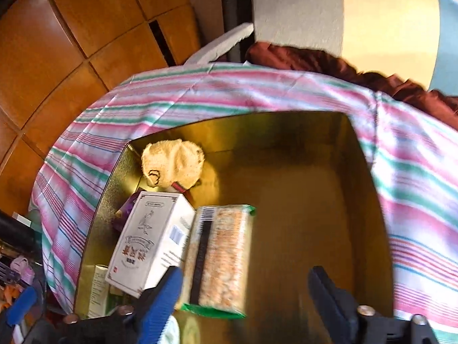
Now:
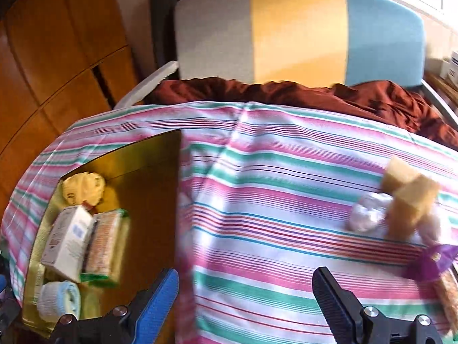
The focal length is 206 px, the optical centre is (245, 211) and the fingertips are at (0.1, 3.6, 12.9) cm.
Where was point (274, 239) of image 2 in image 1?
[432, 272]
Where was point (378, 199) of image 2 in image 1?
out of view
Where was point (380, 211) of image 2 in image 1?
out of view
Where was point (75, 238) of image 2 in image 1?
[172, 246]
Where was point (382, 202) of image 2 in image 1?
out of view
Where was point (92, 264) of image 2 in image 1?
[210, 293]
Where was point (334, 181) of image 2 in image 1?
out of view
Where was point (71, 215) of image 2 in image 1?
[166, 210]
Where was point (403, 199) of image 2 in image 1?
out of view
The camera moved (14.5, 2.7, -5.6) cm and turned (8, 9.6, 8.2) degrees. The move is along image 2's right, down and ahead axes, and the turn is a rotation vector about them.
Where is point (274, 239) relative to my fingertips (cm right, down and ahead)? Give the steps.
Match in image 1: (432, 272)
Lens distortion: too large to triangulate
Depth ≈ 21.6 cm
Right of the camera = (x - centre x) × depth / focal length = (274 - 245) × 21.6 / 206 = 3.0 cm
Down from the camera = (y - centre y) × depth / focal length = (239 - 211) × 21.6 / 206 = 2.9 cm
From the fingertips = (right, down, depth) - fingertips = (3.0, 2.9, 21.6) - (0.1, 3.6, 12.9) = (2.9, -0.7, 8.7) cm
Is that point where the fingertips would close? no
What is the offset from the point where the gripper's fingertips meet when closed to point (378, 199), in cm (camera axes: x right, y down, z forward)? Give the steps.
Match in image 1: out of view, so can't triangulate
Depth ≈ 18.8 cm
Right of the camera ≈ 14.3 cm
Down from the camera ≈ -1.3 cm
From the fingertips = (right, down, depth) - fingertips = (14.3, -1.3, 18.8) - (0.1, 3.6, 12.9) = (14.2, -4.9, 5.9) cm
Is that point where the fingertips would close? no
